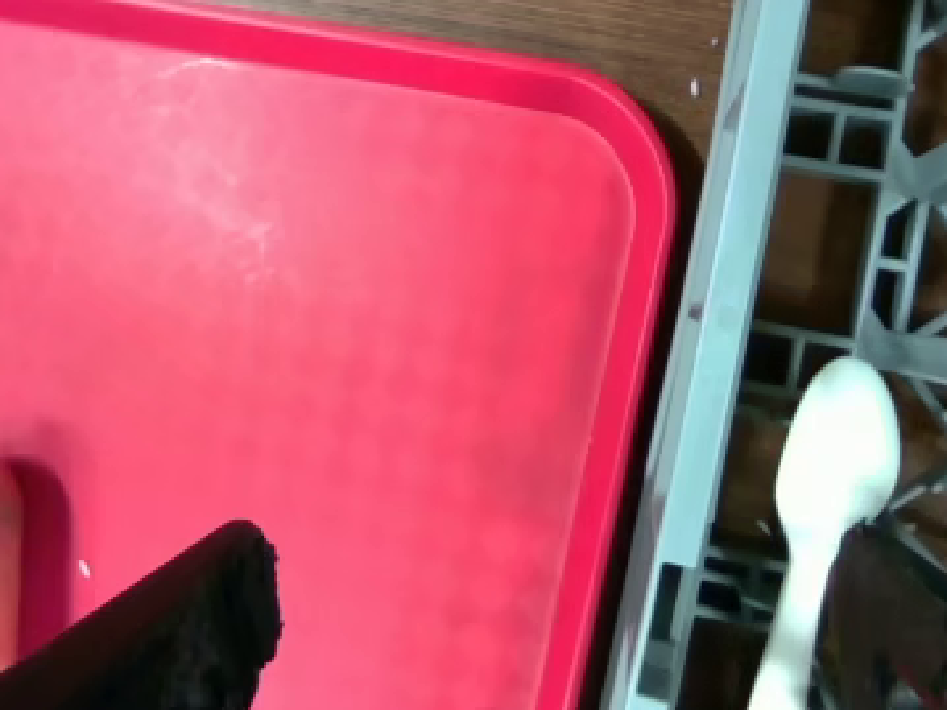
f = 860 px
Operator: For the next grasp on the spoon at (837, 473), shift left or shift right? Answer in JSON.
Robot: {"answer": "right"}
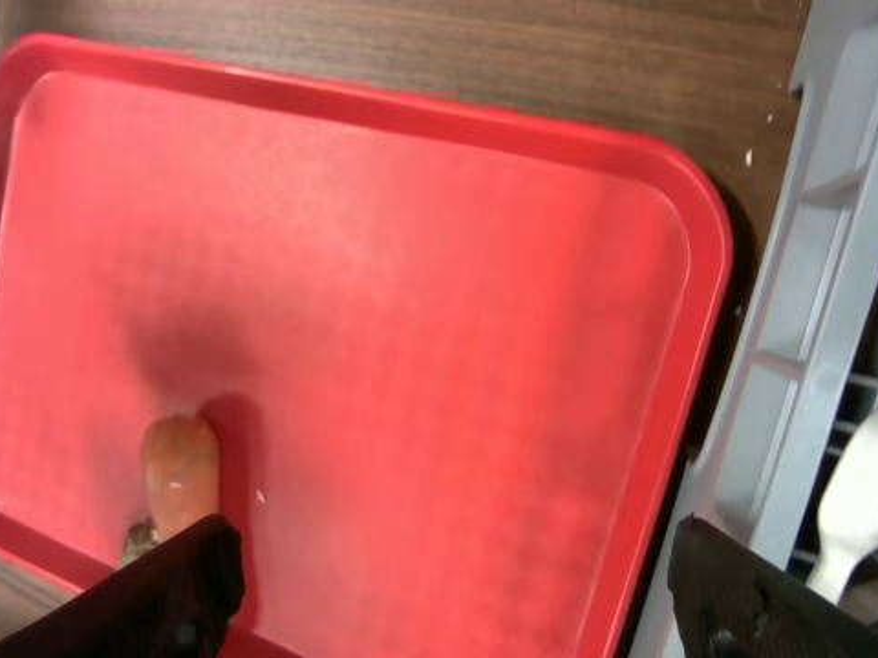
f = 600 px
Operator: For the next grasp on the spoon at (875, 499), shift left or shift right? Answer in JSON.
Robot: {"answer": "right"}
